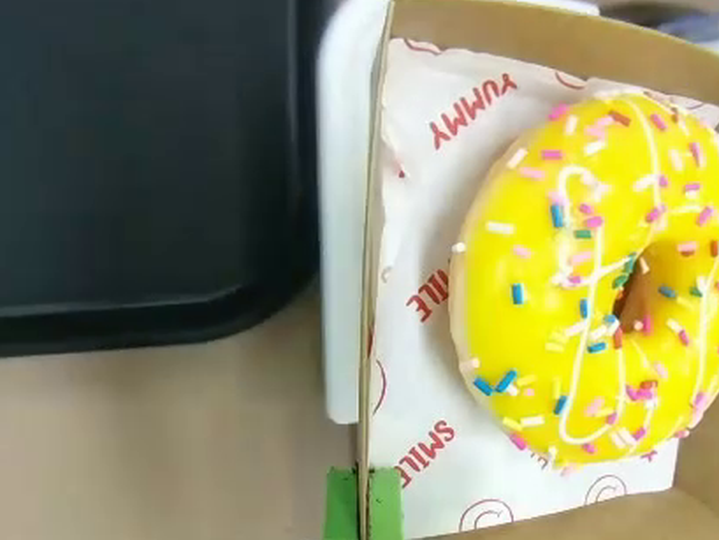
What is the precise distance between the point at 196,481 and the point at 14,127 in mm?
164

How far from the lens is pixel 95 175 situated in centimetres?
23.8

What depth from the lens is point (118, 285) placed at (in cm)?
24.3

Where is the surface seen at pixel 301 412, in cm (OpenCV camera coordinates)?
(-2.4, 5.7, 25.4)

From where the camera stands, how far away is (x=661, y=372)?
162mm

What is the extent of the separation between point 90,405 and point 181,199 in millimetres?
90

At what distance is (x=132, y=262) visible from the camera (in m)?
0.243

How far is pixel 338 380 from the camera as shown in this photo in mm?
245

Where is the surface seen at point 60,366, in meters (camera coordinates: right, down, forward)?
(-0.120, 0.037, 0.237)

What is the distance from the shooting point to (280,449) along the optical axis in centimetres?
25.5

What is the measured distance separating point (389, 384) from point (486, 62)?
0.292ft

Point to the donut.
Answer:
(605, 324)

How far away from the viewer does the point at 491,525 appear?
0.594 ft

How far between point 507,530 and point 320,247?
0.126m

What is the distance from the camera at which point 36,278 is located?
0.783ft
